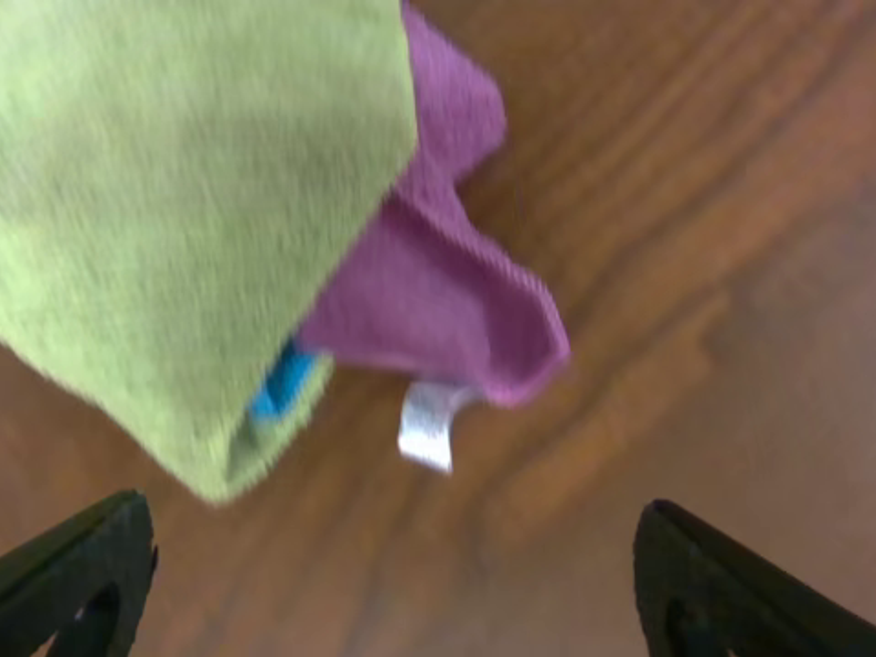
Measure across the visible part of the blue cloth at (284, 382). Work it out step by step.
Physical size ≈ 2.5 cm
Endpoints: (261, 419), (303, 352)
Apparent size = √((303 − 261)² + (419 − 352)²) = 79 px
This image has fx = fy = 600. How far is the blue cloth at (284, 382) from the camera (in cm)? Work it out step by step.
Distance from the camera = focal length × physical size / apparent size = 600 × 2.5 / 79 = 19.0 cm
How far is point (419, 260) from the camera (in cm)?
18.0
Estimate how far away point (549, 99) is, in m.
0.22
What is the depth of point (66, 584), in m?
0.07
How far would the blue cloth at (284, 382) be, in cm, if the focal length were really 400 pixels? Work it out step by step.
Distance from the camera = focal length × physical size / apparent size = 400 × 2.5 / 79 = 12.7 cm
